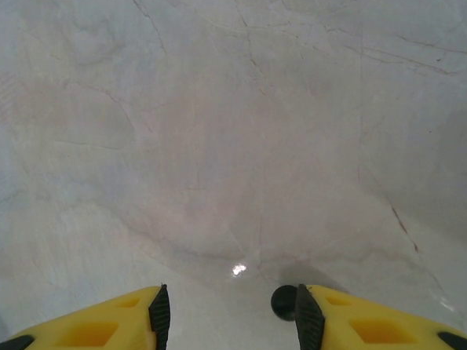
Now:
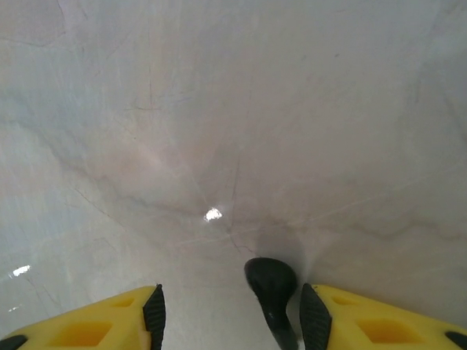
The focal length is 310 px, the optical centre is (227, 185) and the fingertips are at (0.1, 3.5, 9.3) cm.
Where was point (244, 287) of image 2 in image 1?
[273, 309]
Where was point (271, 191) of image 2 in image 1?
[284, 238]
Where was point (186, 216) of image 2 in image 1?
[227, 261]
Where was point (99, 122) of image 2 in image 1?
[160, 199]
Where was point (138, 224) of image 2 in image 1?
[191, 271]
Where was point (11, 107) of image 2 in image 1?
[88, 191]
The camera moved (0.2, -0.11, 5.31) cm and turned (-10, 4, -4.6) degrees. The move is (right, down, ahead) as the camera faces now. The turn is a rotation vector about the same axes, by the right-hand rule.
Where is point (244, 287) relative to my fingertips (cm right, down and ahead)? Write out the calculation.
In image 1: (273, 309)
Lens distortion: small
With the camera's turn undone = (273, 309) rotated by (10, -4, 4.6) degrees = (242, 251)
Disparity in y = 251 - 287 = -36 px
Pixels from centre = 251 - 185 = 66 px
Depth = (focal length × move down - pixels from centre × move ahead) / disparity = (310 × (-0.11) - 66 × 5.31) / (-36) = (-34.1 - 350.46) / (-36) = -384.56 / (-36) = 10.7 cm
Right of the camera = (x - centre x) × depth / focal length = (244 - 227) × 10.7 / 310 = 0.6 cm
Down from the camera = (y - centre y) × depth / focal length = (287 - 185) × 10.7 / 310 = 3.5 cm
From the fingertips = (right, down, depth) - fingertips = (0.6, 3.5, 10.7) - (0.1, 3.5, 9.3) = (0.5, 0.0, 1.4) cm
Would closing now pinch that exact spot? maybe
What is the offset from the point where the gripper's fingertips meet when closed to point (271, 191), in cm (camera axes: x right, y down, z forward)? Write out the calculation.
In image 1: (284, 238)
Lens distortion: small
With the camera's turn undone = (284, 238) rotated by (10, -4, 4.6) degrees = (259, 187)
Disparity in x = 259 - 271 = -12 px
Pixels from centre = 259 - 227 = 32 px
Depth = (focal length × move right - pixels from centre × move ahead) / disparity = (310 × 0.2 - 32 × 5.31) / (-12) = (62 - 169.92) / (-12) = -107.92 / (-12) = 9.0 cm
Right of the camera = (x - centre x) × depth / focal length = (271 - 227) × 9.0 / 310 = 1.3 cm
Down from the camera = (y - centre y) × depth / focal length = (191 - 185) × 9.0 / 310 = 0.2 cm
From the fingertips = (right, down, depth) - fingertips = (1.3, 0.2, 9.0) - (0.1, 3.5, 9.3) = (1.2, -3.3, -0.3) cm
Would closing now pinch that exact spot? no
